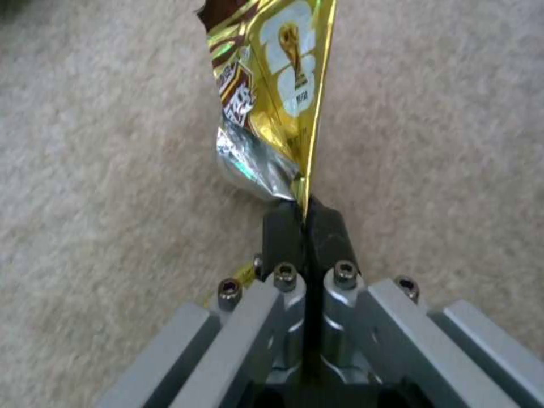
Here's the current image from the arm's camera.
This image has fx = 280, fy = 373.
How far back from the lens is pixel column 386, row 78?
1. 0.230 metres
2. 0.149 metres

2

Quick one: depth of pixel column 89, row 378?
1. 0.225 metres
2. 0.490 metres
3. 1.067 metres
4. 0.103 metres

4

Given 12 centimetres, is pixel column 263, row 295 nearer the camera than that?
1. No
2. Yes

2

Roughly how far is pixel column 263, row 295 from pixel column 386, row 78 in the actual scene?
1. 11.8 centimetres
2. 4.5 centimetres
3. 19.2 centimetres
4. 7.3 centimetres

1

